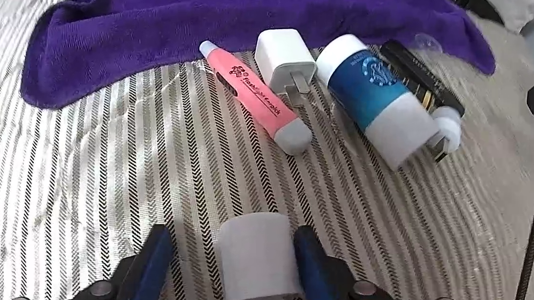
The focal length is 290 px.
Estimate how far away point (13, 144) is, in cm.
14.3
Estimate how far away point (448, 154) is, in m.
0.15
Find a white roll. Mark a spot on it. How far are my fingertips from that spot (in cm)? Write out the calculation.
Where the fingertips would meet: at (231, 233), depth: about 13.1 cm
White roll: at (254, 244), depth: about 9.9 cm
Ahead = object depth - fingertip depth = 9.9 - 13.1 = -3.2 cm
Right of the fingertips: about 0.8 cm
Down from the fingertips: about -0.4 cm
Distance = sqrt(ahead^2 + right^2 + down^2) = sqrt((-3.2)^2 + 0.8^2 + (-0.4)^2) = 3.3 cm
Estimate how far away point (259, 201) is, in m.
0.13
